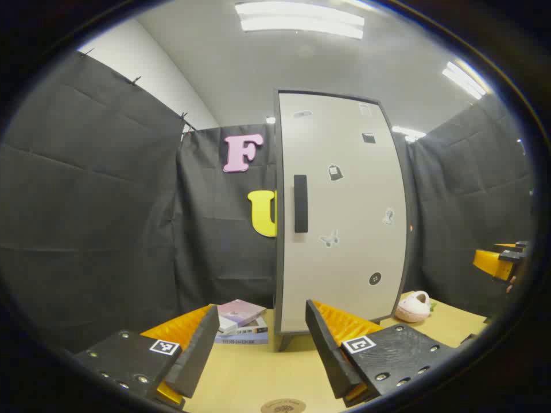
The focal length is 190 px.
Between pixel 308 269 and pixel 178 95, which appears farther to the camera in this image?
pixel 178 95

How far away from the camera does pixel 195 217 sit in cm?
108.1

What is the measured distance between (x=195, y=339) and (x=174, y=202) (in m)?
1.220

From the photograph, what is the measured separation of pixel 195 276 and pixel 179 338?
1083mm

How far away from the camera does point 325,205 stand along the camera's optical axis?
1.549ft

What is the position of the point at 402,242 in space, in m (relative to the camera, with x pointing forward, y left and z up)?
(0.456, -0.395, -0.121)

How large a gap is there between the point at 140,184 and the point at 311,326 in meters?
1.112

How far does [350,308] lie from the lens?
425mm

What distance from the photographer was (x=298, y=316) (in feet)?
1.379

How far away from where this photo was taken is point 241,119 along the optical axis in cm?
325.0

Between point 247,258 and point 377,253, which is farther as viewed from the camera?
point 247,258

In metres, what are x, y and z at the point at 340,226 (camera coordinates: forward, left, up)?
(0.467, -0.174, -0.059)

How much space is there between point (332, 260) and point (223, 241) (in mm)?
752

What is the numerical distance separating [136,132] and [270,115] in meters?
2.836

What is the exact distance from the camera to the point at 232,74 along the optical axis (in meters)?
1.970

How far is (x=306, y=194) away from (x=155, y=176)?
1007 millimetres

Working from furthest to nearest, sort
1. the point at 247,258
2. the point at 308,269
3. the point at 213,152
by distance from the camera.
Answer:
the point at 213,152, the point at 247,258, the point at 308,269

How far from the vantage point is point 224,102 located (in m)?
2.692

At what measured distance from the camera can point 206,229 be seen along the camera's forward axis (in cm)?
105.7

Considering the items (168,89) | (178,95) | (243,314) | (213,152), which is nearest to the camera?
(243,314)

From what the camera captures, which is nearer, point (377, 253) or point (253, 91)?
point (377, 253)

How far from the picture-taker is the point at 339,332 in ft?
0.274

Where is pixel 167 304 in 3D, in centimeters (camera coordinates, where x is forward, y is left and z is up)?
(82.0, 63.5, -68.1)
